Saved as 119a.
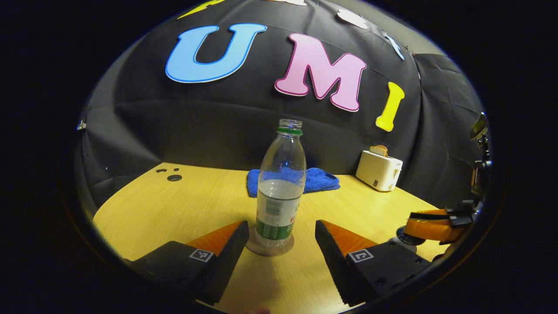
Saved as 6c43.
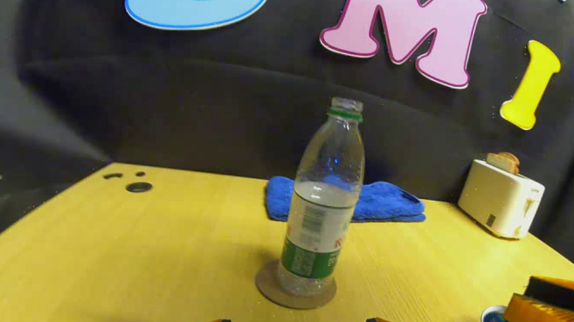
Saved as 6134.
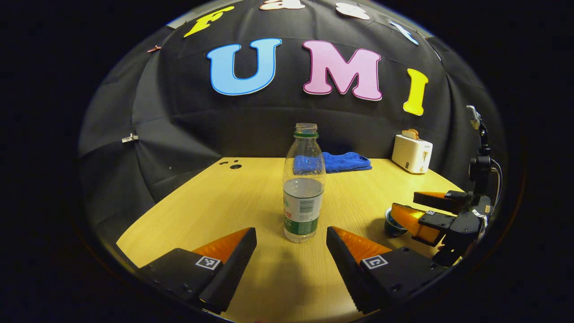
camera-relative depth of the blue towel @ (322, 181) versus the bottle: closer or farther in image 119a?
farther
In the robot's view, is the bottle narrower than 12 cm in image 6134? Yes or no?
yes
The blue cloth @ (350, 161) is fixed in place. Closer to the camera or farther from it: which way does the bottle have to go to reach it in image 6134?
farther
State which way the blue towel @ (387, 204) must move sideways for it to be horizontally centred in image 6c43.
left
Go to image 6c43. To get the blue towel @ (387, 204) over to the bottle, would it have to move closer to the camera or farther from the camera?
closer
